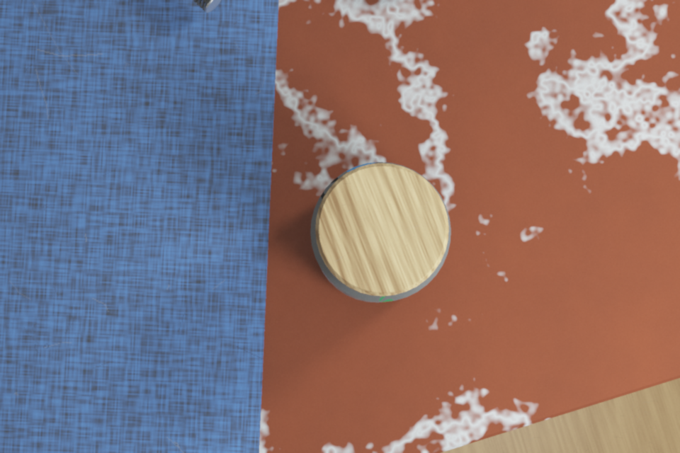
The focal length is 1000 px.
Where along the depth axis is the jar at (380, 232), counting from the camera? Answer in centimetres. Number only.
54.9
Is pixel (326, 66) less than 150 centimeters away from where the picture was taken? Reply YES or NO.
YES
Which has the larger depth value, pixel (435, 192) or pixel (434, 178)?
pixel (434, 178)
